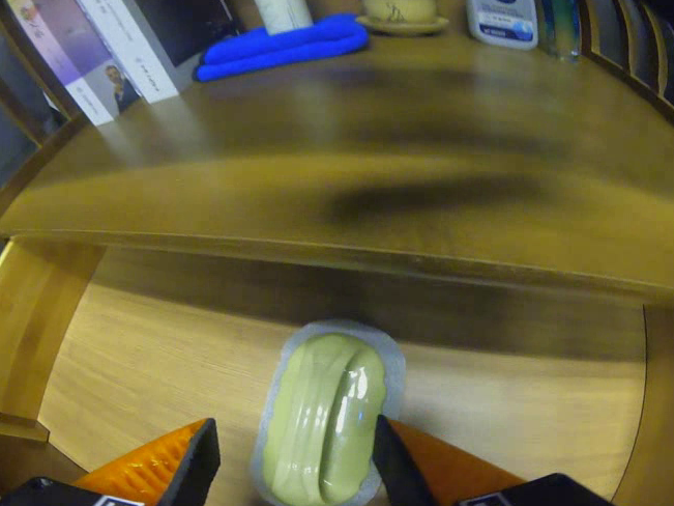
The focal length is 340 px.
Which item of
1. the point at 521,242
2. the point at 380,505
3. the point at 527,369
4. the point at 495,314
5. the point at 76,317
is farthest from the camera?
the point at 76,317

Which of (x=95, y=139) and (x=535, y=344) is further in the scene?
(x=95, y=139)

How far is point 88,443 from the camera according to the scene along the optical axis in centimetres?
17.3

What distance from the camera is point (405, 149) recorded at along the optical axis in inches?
5.11

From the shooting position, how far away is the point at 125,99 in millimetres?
237

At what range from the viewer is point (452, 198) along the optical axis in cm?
11.1

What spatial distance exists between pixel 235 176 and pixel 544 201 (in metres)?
0.12

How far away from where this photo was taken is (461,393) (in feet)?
0.58

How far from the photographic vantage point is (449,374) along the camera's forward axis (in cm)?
18.6

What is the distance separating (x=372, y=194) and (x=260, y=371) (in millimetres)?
153

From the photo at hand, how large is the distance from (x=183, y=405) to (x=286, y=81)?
259 mm

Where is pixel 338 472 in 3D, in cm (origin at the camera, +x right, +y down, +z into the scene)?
(0.4, 12.0, 13.2)

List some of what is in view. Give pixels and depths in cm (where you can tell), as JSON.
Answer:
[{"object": "folded blue cloth", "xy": [282, 46], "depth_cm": 20.8}, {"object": "clear blister pack", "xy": [325, 419]}, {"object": "teal bottle", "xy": [556, 9]}, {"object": "white lotion bottle", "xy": [499, 4]}, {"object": "wooden drawer", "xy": [147, 363], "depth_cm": 21.4}, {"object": "countertop stand leaning books", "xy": [126, 9]}]

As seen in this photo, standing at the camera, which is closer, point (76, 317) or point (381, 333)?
point (381, 333)

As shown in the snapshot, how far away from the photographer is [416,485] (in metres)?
0.08

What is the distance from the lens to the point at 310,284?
23.7cm

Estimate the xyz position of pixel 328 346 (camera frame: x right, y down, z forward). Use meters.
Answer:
(-0.004, 0.055, 0.170)

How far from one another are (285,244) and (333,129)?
0.07 metres
